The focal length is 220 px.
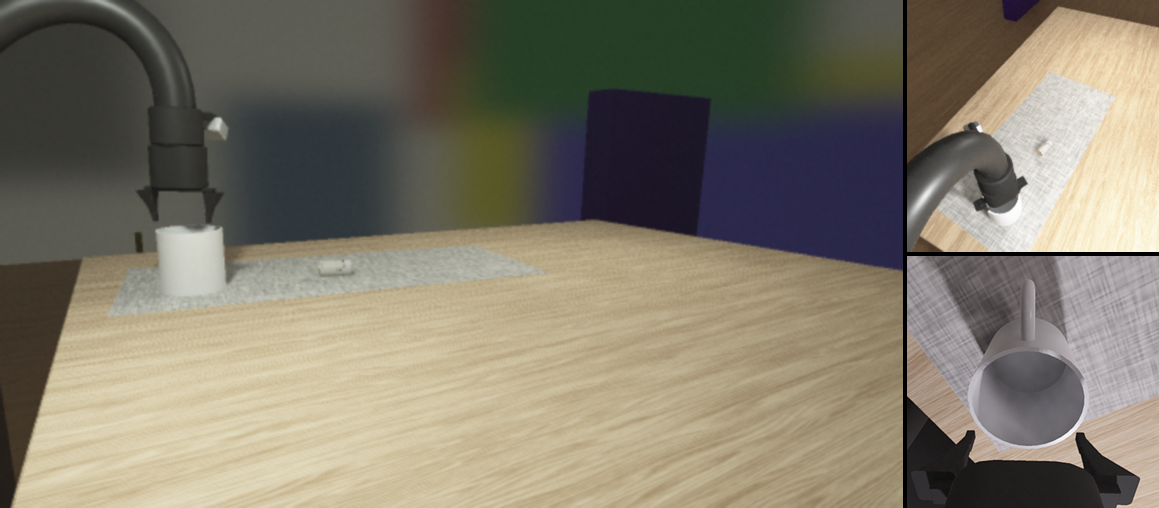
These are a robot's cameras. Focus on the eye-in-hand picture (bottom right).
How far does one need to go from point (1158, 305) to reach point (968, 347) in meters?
0.191

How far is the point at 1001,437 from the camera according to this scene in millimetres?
178

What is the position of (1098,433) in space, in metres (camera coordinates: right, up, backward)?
(0.084, -0.066, -0.288)

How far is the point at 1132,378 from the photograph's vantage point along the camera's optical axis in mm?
251

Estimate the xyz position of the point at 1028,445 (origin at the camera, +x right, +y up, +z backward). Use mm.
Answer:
(-4, -52, -180)

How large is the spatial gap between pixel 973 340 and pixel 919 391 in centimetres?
9.7

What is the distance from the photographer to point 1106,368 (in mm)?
245

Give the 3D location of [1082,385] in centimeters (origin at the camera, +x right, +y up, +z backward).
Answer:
(3.4, -0.2, -15.3)

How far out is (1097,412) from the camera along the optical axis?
0.273 m

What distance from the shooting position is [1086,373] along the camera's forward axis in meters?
0.248

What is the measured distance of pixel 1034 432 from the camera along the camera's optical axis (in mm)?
192

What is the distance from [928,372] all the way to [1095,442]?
227 mm

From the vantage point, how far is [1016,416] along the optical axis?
0.210m

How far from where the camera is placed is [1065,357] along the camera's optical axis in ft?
0.477

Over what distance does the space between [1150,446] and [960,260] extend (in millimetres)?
312

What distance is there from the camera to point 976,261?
194 mm
